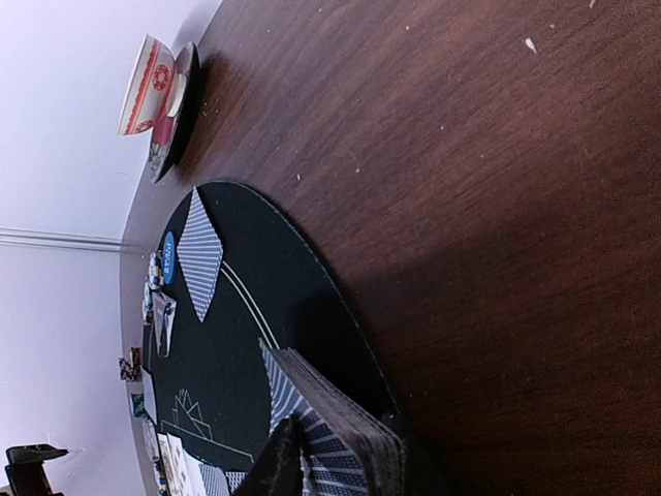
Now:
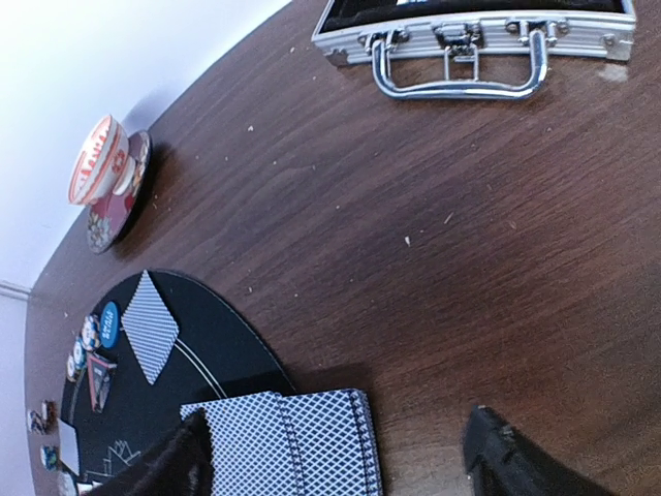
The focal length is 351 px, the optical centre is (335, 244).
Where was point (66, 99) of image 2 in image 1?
[105, 37]
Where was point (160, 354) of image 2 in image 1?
[208, 284]
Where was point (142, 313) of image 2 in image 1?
[192, 237]
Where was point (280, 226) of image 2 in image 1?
[332, 80]
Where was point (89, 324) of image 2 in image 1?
[152, 261]
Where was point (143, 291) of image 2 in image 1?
[193, 212]
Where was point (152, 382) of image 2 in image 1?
[202, 319]
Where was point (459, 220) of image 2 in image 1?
[613, 0]
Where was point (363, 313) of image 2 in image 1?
[467, 182]
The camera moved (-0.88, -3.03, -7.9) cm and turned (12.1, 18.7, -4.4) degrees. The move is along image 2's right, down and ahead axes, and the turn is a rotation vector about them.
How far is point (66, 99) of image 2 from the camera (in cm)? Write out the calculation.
In image 1: (105, 37)
Lens distortion: too large to triangulate
Depth ≈ 34.1 cm
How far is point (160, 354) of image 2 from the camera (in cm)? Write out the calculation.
In image 1: (208, 284)
Lens distortion: too large to triangulate
Depth ≈ 24.8 cm
